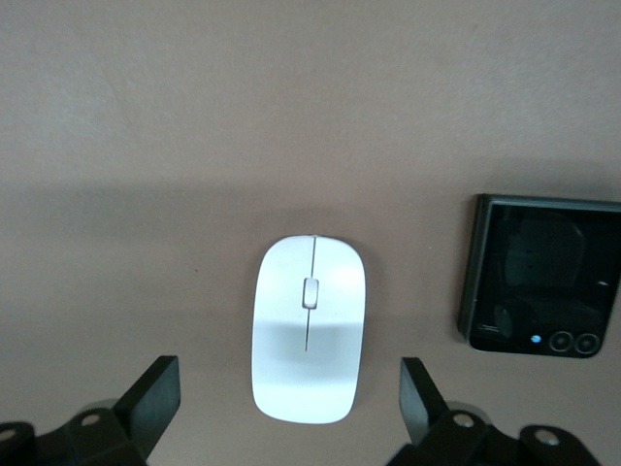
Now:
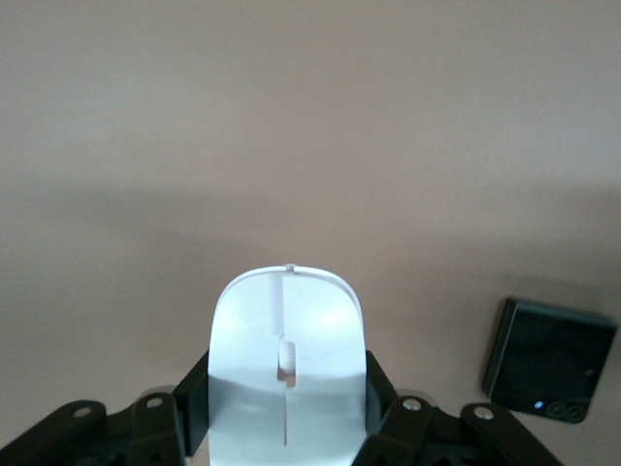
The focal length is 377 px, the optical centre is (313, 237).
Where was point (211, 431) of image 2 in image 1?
moved
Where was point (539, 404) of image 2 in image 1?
[537, 337]
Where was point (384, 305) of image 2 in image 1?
[309, 228]
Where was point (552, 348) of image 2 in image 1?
[548, 256]
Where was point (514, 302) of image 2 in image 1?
[488, 198]
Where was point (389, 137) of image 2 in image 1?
out of view
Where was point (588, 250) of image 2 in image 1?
[587, 110]
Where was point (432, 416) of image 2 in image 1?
on the gripper
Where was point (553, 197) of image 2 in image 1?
[529, 34]
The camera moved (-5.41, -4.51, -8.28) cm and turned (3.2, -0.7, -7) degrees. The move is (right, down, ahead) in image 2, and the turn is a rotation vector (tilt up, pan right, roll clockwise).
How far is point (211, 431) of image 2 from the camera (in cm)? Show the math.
Match in image 1: it moved, so can't triangulate
Estimated depth: about 13.4 cm
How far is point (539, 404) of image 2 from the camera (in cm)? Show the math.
Match in image 1: (537, 337)
Lens distortion: small
With the camera's turn undone = (537, 337) rotated by (-3.2, 0.7, 7) degrees = (532, 388)
Shift in y = 388 - 404 = -16 px
Pixels from centre = 388 - 237 = 151 px
Depth = (focal length * move down - pixels from centre * move ahead) / shift = (377 * (-4.51) - 151 * (-8.28)) / (-16) = (-1700.27 - (-1250.28)) / (-16) = -449.99 / (-16) = 28.1 cm
